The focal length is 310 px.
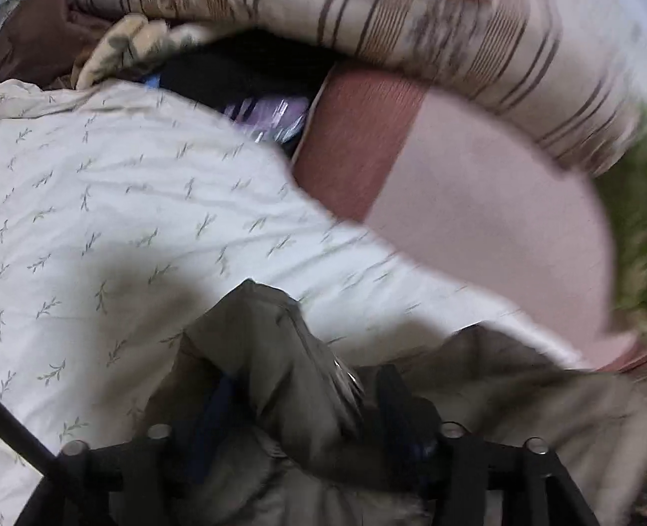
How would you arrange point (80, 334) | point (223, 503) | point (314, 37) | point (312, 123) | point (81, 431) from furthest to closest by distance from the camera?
point (312, 123) → point (314, 37) → point (80, 334) → point (81, 431) → point (223, 503)

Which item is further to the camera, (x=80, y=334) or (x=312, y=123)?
(x=312, y=123)

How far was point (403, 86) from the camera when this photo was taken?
0.946ft

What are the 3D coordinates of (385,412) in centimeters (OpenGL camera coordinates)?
(2.0, -4.6, -8.6)

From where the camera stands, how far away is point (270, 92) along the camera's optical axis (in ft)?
1.130

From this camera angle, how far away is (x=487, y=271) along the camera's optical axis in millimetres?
360

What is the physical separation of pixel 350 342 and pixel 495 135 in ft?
0.921

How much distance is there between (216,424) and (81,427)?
0.154 m

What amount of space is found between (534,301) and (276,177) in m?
0.389

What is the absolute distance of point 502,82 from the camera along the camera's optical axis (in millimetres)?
233

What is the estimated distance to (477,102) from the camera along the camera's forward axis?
27.6 centimetres

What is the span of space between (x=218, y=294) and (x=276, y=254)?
0.067 metres

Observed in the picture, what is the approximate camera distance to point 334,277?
29.1cm

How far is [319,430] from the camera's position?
0.084 meters

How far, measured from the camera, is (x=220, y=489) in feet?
0.228

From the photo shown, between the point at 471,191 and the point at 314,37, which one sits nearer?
the point at 314,37

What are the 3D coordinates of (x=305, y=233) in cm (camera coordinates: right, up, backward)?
(-1.8, 2.9, -30.4)

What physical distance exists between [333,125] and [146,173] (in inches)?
8.20

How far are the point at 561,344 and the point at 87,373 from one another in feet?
2.040

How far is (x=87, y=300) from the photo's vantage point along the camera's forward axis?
184mm

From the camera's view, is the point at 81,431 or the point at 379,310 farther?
the point at 379,310

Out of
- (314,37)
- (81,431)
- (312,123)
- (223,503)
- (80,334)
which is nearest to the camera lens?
(223,503)

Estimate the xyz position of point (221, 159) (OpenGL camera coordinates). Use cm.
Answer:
(-10.6, 11.0, -29.9)
